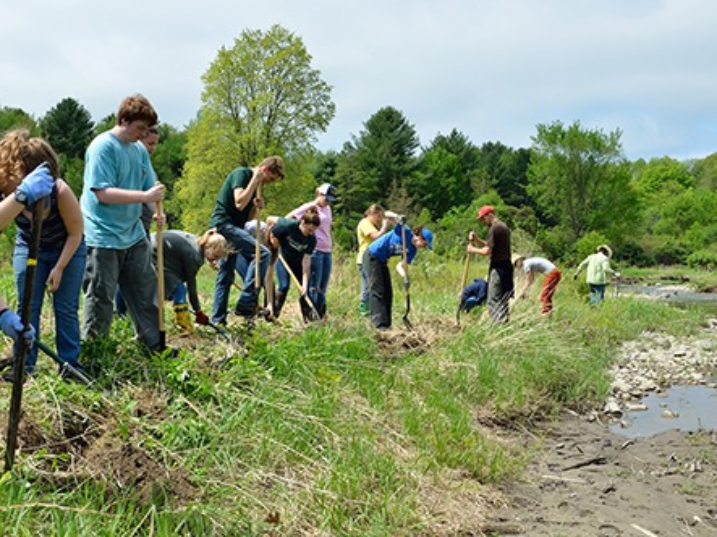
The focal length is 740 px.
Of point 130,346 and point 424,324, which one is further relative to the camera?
point 424,324

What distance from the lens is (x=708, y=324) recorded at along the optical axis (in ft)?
49.8

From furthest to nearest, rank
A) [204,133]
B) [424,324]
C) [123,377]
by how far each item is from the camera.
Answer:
[204,133] → [424,324] → [123,377]

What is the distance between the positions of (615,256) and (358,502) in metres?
44.7

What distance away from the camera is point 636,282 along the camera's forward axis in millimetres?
35305

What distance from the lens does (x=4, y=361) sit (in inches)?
159

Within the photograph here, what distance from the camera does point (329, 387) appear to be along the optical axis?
4.90 meters

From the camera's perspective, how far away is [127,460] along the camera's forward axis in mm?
3297

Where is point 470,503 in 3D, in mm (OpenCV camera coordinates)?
(621, 1313, 4179)

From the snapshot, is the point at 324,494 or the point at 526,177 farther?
the point at 526,177

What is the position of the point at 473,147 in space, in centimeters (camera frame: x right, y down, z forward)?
(875, -921, 5727)

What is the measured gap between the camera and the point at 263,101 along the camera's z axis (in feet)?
90.5

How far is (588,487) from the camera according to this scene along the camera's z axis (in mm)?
4869

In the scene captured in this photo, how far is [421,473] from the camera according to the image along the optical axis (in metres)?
4.30

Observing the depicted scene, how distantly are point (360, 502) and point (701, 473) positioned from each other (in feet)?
9.43

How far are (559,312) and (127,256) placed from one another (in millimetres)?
7652

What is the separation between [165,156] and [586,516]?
152 feet

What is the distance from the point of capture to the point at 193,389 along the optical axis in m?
4.15

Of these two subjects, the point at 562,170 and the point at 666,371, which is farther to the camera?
the point at 562,170

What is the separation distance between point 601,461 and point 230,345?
111 inches

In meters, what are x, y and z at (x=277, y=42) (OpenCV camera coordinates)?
(-3.13, -8.71, 28.60)

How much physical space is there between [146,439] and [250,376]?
1028 millimetres

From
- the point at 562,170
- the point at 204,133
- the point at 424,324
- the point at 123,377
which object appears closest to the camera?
the point at 123,377
